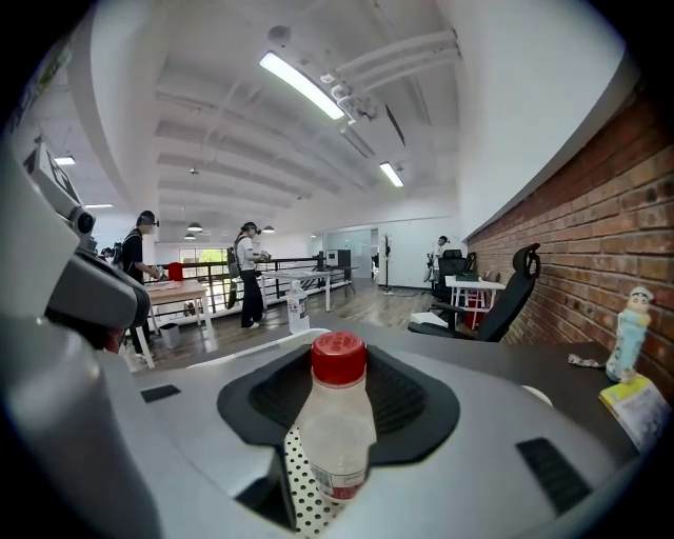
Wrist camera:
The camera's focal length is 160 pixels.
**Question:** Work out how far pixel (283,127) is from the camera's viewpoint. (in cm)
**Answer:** ~230.6 centimetres.

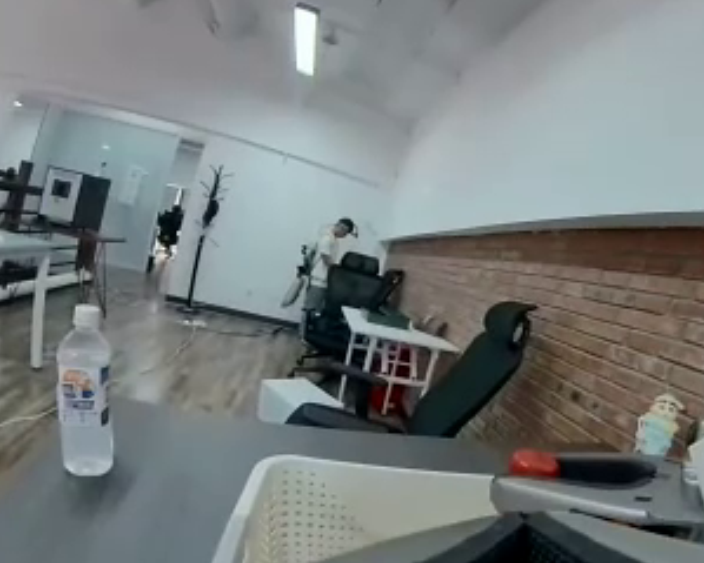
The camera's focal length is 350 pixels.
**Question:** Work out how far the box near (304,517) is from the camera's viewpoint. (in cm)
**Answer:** ~31.0 centimetres.

